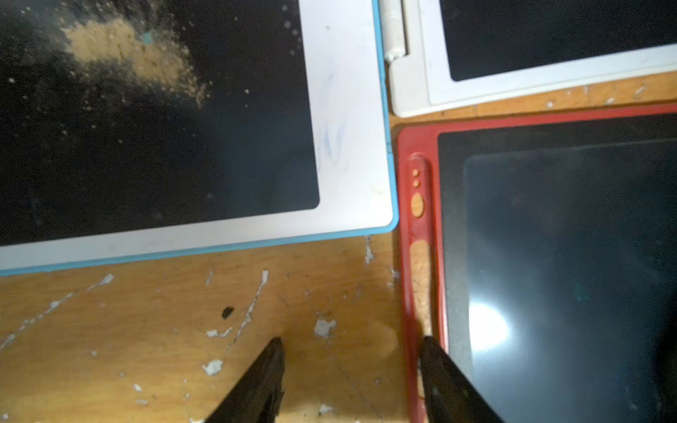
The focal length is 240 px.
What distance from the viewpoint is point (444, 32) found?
0.085m

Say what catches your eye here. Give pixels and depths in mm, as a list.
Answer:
- white stylus (393, 29): 85 mm
- white-framed tablet (549, 66): 84 mm
- blue-edged tablet (348, 109): 87 mm

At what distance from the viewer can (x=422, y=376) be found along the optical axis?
9.0 cm

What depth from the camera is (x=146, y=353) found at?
0.099 m

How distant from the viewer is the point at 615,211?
0.287ft

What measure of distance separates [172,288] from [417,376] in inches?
4.09

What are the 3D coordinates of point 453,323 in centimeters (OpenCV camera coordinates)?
(4.1, 4.0, 9.2)

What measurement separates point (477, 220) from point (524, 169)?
0.96 inches

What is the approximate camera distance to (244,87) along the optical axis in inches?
3.47

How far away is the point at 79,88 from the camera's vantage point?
9.0 cm

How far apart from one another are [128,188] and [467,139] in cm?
13.0

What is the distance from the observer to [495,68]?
3.34 inches

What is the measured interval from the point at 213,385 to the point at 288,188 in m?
0.083

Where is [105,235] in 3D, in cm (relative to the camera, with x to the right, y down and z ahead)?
(-9.4, 0.8, 9.2)

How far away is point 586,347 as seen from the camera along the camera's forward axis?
3.56 inches
